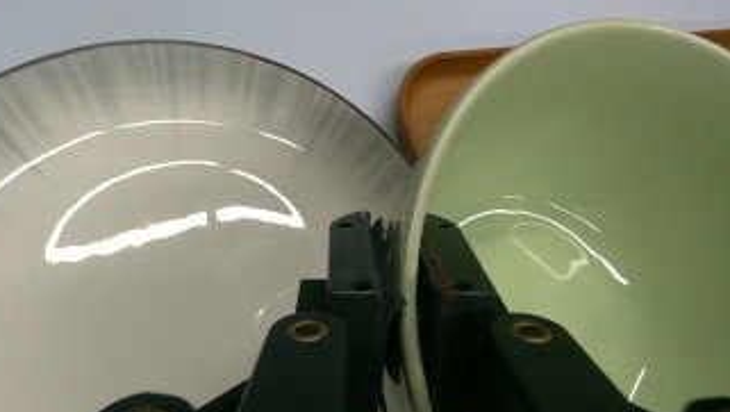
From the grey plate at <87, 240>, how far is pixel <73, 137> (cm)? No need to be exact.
~4 cm.
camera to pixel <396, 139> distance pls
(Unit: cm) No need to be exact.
~22 cm.
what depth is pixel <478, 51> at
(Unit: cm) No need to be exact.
~24 cm.
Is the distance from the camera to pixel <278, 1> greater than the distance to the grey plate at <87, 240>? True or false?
True.
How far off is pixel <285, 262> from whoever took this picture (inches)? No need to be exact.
~7 in.
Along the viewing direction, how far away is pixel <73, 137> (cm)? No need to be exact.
~16 cm.
